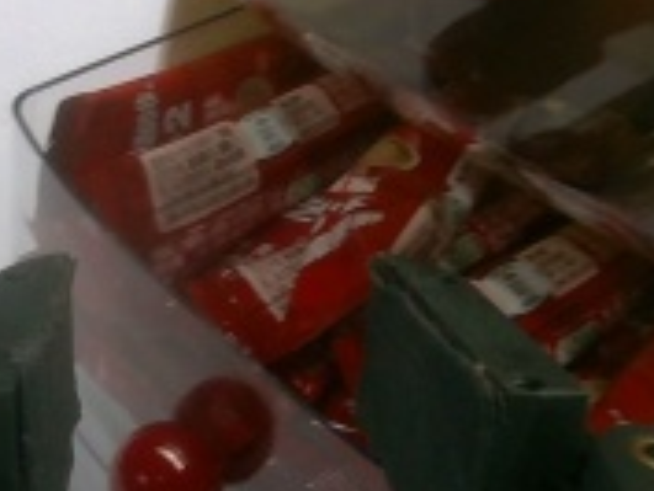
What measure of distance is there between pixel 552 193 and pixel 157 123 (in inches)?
2.66

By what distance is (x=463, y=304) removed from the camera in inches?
3.51

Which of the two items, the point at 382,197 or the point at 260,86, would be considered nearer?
the point at 382,197

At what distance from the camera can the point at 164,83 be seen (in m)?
0.150

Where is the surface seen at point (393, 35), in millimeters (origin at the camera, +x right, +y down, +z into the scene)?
(9, -30, 120)

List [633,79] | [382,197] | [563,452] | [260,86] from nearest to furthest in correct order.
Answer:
[563,452] → [633,79] → [382,197] → [260,86]

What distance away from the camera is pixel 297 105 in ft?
0.532

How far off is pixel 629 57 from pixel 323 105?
72mm

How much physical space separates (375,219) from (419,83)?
0.026 meters

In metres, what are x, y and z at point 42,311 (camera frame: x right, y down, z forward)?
(-0.030, 0.007, 0.081)

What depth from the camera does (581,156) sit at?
4.60 inches

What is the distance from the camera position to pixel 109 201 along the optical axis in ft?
0.399

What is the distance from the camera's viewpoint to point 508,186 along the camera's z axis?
159 millimetres

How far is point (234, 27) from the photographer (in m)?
0.163

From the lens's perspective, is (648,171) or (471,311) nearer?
(471,311)

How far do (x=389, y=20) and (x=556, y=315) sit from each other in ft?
0.165

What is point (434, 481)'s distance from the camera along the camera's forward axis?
80mm

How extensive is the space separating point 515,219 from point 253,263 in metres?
0.051

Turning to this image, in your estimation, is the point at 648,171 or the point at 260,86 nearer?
the point at 648,171

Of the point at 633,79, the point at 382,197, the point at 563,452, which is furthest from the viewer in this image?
the point at 382,197

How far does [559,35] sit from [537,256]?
0.044m

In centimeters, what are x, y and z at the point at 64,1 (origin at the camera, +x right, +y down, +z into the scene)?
(-10.4, -9.8, 30.8)

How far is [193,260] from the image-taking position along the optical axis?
0.126m
